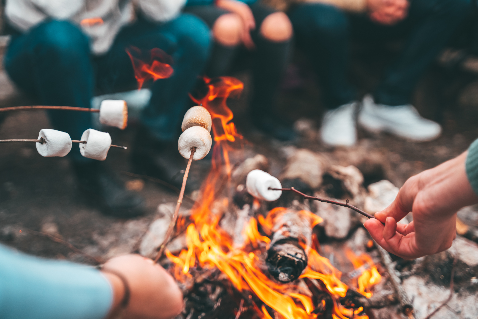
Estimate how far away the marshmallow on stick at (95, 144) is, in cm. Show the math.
Endpoints: (80, 138), (110, 145)
Real size ≈ 3.1 cm
Size in the image = √((110 - 80)² + (145 - 138)²) = 31 px
Focal length ≈ 610 px
Distance = focal length · real size / size in the image = 610 · 3.1 / 31 = 61.0 cm
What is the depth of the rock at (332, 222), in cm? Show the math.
Endpoints: (332, 204), (332, 237)
Real size ≈ 4.1 cm
Size in the image = 237 - 204 = 33 px
Distance = focal length · real size / size in the image = 610 · 4.1 / 33 = 75.8 cm
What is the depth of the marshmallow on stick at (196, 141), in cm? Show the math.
Endpoints: (194, 126), (194, 160)
Real size ≈ 3.2 cm
Size in the image = 160 - 126 = 34 px
Distance = focal length · real size / size in the image = 610 · 3.2 / 34 = 57.4 cm
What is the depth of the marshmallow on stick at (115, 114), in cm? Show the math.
Endpoints: (120, 99), (120, 129)
Real size ≈ 3.2 cm
Size in the image = 129 - 99 = 30 px
Distance = focal length · real size / size in the image = 610 · 3.2 / 30 = 65.1 cm
